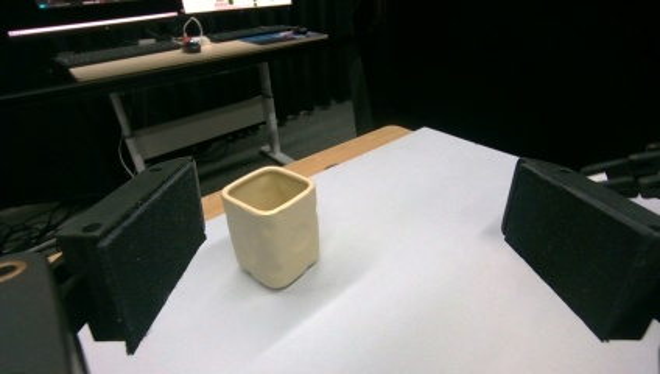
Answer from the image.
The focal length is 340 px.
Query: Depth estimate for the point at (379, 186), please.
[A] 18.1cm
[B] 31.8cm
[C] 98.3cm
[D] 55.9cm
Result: D
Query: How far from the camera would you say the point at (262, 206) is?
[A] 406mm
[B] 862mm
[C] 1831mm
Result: A
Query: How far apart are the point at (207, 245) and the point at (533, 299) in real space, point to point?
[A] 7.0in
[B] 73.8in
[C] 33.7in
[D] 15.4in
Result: D
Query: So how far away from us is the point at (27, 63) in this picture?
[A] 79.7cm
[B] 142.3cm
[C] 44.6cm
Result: B
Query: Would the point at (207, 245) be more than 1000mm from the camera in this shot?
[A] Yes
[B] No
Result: B
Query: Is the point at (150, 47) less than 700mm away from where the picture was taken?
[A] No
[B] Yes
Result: A
